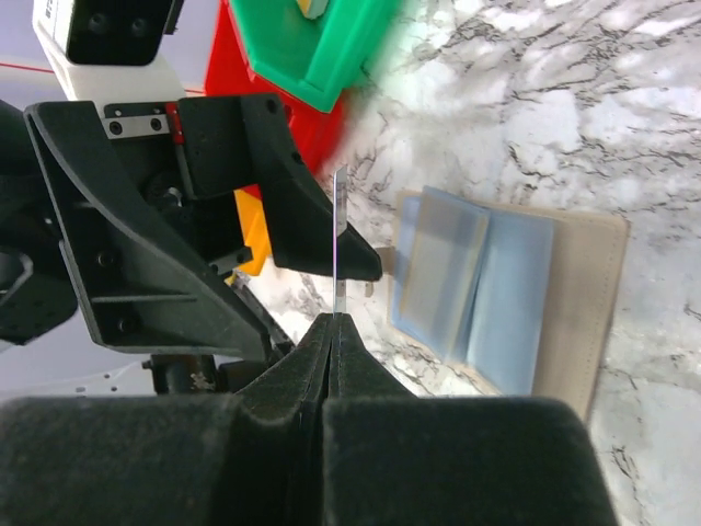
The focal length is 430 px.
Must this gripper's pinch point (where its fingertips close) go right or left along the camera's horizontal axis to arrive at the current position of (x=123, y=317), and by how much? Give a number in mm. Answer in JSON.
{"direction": "left", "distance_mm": 93}

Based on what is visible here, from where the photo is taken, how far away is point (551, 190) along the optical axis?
0.209 metres

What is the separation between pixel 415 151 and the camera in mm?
295

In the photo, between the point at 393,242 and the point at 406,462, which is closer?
the point at 406,462

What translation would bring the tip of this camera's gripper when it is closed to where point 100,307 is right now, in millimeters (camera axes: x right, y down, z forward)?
(-99, -2, 28)

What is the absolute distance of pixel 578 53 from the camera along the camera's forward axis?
0.635ft

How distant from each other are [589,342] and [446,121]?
0.504 ft

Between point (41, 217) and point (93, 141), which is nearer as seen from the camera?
point (93, 141)

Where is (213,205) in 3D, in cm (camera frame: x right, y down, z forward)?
(-7.9, -3.4, 24.1)

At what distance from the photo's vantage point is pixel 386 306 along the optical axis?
33.5cm

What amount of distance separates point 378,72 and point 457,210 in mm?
146

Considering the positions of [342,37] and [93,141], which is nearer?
[93,141]

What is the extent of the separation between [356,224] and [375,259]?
0.150m

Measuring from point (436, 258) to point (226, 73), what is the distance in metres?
0.342

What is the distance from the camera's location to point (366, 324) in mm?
361

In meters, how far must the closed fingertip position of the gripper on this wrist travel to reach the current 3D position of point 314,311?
0.300

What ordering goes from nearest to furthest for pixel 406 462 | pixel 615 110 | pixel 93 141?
pixel 406 462, pixel 93 141, pixel 615 110

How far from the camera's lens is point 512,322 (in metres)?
0.225

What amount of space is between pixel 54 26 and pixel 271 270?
38.8 centimetres

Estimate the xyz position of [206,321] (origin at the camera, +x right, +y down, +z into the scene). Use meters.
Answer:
(-0.057, 0.022, 0.166)

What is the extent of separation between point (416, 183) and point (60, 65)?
0.206 meters

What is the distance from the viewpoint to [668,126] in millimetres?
165

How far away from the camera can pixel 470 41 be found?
248 mm

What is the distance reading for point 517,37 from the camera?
0.221m

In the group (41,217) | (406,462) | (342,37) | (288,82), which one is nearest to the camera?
(406,462)

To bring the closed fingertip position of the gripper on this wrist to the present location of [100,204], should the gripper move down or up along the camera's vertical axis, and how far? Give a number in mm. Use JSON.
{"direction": "up", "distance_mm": 42}

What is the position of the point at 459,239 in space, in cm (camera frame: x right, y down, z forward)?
(6.1, -1.5, 24.9)
